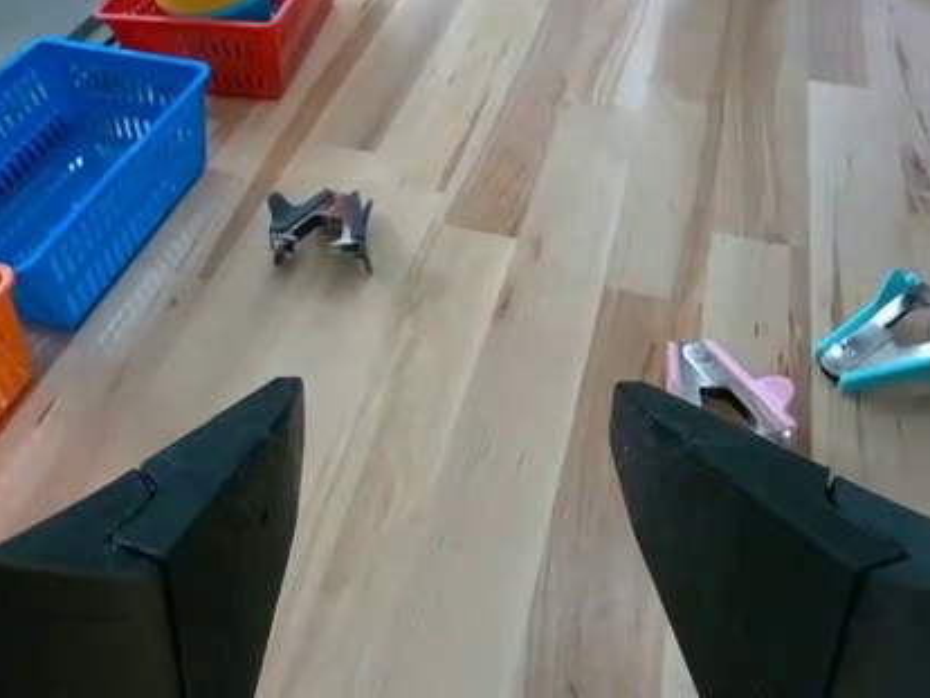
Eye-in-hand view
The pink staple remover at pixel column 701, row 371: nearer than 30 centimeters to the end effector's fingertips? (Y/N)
Y

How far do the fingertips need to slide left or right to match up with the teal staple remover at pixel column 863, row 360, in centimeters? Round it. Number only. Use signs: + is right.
18

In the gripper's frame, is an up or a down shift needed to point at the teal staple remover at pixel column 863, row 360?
down

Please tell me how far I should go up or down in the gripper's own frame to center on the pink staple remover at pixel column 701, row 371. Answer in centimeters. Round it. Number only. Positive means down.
7

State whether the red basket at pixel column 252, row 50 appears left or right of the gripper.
left

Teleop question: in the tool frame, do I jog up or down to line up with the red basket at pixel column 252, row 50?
up

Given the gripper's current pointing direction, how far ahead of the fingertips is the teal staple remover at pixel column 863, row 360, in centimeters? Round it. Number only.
17

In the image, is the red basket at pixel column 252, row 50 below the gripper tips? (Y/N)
N

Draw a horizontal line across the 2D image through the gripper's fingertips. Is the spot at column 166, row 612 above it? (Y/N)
N

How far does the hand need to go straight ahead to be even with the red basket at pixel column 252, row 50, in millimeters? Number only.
342

